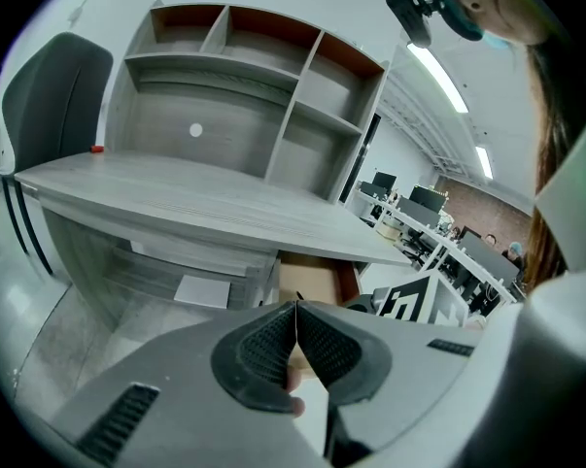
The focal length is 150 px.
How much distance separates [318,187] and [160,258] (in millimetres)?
751

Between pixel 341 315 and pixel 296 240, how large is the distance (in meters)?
0.123

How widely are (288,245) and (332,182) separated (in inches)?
18.39

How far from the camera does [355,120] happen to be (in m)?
0.451

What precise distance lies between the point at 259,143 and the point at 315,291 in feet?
1.720

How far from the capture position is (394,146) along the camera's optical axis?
290.9 centimetres

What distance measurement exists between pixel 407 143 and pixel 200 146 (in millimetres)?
4630

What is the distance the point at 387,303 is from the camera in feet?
0.425

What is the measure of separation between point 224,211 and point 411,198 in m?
2.801

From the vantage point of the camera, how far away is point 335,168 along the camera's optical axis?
0.544 m

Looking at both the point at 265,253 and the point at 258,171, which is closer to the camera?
the point at 265,253

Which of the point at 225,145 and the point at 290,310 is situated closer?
the point at 290,310

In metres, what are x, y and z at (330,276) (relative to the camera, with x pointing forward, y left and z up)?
(0.358, -0.096, -0.107)

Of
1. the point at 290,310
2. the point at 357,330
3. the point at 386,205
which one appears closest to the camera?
the point at 357,330

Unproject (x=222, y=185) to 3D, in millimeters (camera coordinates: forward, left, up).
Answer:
(290, 154, 104)

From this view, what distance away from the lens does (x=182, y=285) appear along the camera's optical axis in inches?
18.77

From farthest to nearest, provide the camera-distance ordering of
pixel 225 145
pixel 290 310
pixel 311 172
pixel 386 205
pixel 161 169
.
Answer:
pixel 386 205, pixel 311 172, pixel 225 145, pixel 161 169, pixel 290 310

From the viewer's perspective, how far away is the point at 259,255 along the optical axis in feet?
0.776

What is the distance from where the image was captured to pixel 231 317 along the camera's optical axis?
0.261 feet

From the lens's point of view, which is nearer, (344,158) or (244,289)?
(344,158)

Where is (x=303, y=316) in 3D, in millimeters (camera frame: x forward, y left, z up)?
(96, -8, -58)

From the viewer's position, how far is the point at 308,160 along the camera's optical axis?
54.6cm

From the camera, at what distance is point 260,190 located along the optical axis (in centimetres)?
35.8
